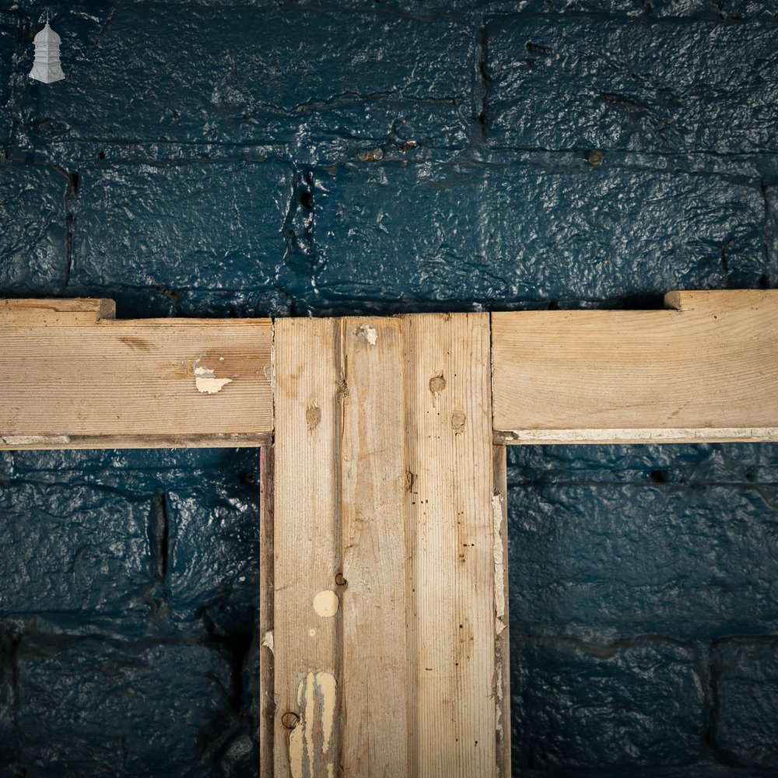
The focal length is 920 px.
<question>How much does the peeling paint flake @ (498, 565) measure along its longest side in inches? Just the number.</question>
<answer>2.5</answer>
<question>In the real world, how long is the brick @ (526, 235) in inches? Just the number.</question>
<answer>9.1</answer>
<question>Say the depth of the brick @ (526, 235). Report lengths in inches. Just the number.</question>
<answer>18.7</answer>
